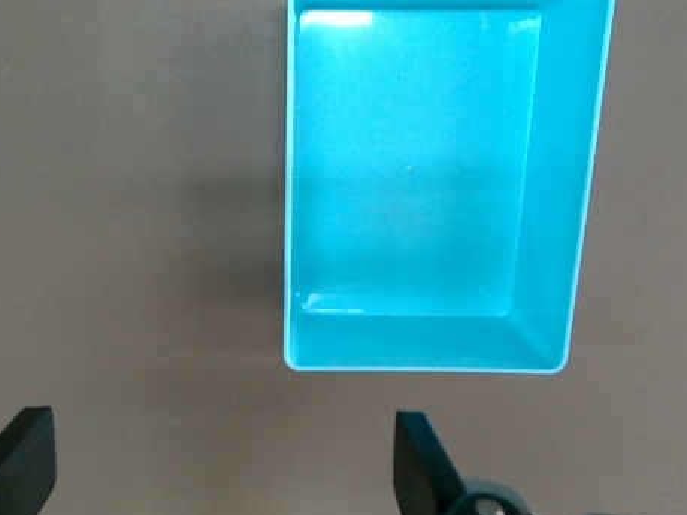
Advance the TCP 50 cm along its approach direction: would it remain short of the blue box @ (565, 154)?
Nope
Which way is the blue box @ (565, 154) from the gripper, left or right?
right
In the image, to point at the blue box @ (565, 154), up or down for the end effector?
up
